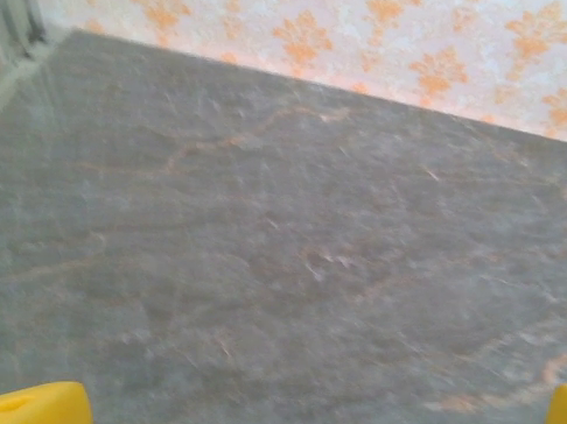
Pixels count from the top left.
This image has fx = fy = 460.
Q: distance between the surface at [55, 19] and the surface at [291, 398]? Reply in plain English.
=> The straight-line distance between the surface at [55, 19] and the surface at [291, 398] is 0.452m.
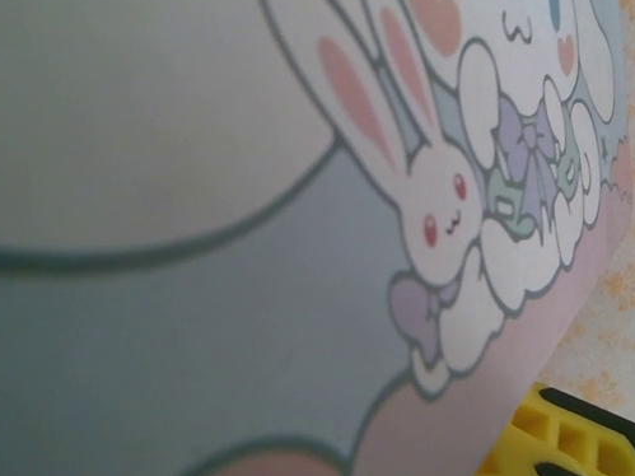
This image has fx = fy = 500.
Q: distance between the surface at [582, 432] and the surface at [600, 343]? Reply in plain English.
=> The straight-line distance between the surface at [582, 432] and the surface at [600, 343] is 0.556m.
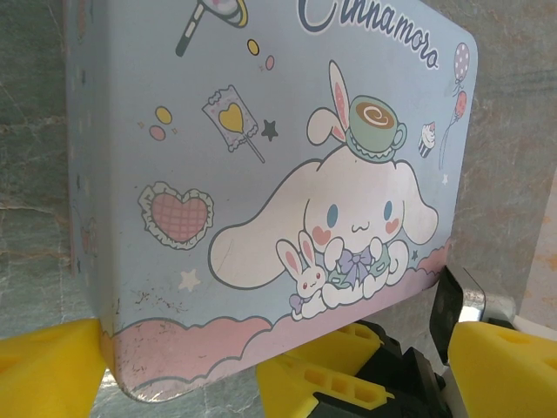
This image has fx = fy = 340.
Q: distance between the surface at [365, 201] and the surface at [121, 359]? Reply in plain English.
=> The straight-line distance between the surface at [365, 201] and the surface at [121, 359] is 0.094m.
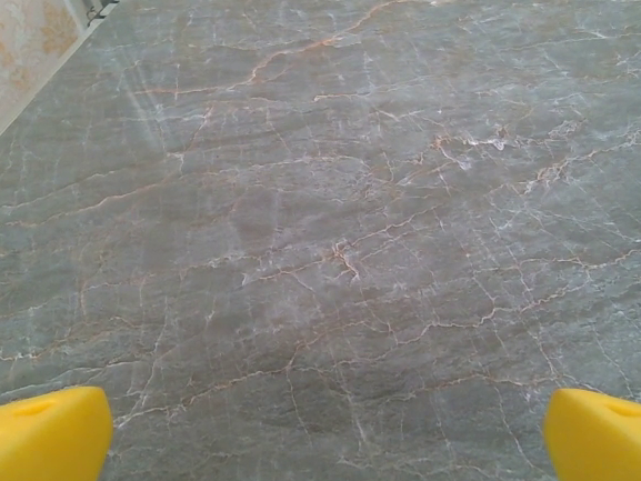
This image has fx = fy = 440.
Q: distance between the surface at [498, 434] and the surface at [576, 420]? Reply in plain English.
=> The straight-line distance between the surface at [498, 434] and the surface at [576, 420] is 0.070m.
